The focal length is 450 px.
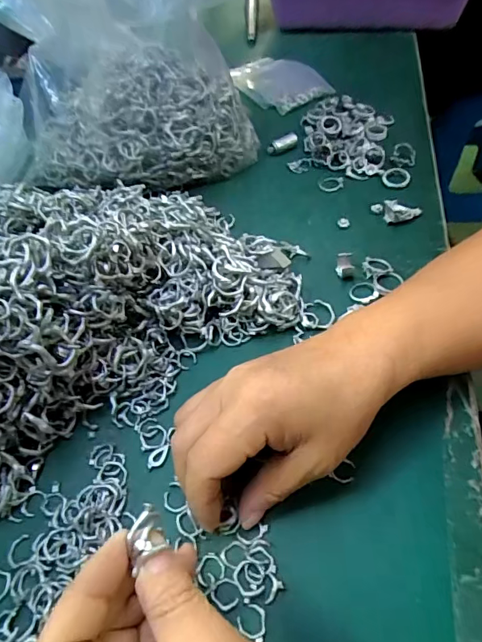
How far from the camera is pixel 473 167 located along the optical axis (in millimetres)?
1449

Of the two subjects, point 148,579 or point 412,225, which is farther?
point 412,225

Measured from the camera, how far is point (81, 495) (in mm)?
265

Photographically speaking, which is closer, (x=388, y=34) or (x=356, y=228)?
(x=356, y=228)

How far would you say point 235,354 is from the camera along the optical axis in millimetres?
325

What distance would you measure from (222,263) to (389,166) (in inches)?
8.56

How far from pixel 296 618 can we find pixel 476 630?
0.083 m

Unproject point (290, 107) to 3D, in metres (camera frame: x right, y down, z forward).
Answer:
(0.057, -0.243, 0.517)

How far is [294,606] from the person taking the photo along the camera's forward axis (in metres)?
0.222

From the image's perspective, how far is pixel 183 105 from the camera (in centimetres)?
39.3

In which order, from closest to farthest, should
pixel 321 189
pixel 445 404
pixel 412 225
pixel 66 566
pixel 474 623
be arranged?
1. pixel 474 623
2. pixel 66 566
3. pixel 445 404
4. pixel 412 225
5. pixel 321 189

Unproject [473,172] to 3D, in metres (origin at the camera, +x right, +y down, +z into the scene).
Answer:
(0.749, -0.476, 1.455)

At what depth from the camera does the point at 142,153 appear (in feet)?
1.328

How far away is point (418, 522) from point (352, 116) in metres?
0.410

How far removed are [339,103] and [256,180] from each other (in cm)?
15.0

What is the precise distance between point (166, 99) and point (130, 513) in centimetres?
33.7

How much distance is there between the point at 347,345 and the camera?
236 millimetres

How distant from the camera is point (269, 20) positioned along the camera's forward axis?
67.4 centimetres

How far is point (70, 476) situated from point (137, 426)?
49 mm

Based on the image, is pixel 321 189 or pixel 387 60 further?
pixel 387 60

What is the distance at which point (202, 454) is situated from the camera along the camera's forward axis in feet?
0.695

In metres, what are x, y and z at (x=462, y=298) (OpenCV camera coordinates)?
(0.123, -0.012, 0.251)

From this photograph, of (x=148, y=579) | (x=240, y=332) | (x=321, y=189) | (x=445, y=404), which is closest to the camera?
(x=148, y=579)
